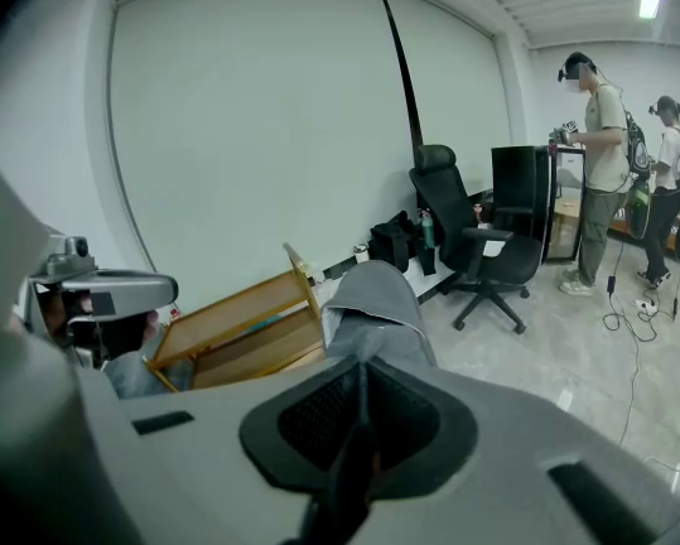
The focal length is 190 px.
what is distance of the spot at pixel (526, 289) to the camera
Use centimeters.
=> 101.2
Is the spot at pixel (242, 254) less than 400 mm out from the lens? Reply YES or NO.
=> NO
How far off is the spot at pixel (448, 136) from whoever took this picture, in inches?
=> 45.4
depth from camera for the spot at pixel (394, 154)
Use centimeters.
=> 111.4
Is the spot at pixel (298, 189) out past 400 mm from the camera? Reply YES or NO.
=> YES
